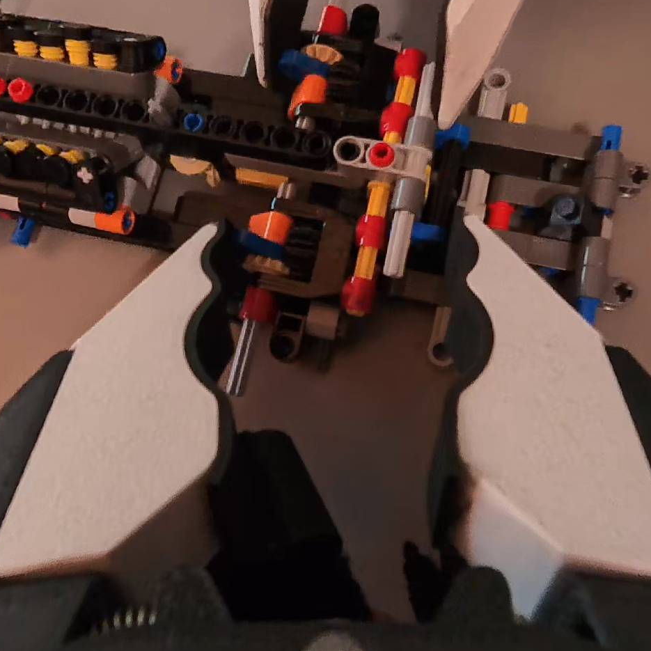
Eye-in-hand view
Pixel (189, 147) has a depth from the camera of 14.4cm.
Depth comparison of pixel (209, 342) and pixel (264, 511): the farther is pixel (264, 511).
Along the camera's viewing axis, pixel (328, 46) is 14.2cm out.
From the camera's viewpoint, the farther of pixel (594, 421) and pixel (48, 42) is pixel (48, 42).
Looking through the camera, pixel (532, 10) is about 17.2cm away.
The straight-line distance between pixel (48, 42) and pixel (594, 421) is 15.8cm.
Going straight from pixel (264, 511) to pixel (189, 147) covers 9.7cm.
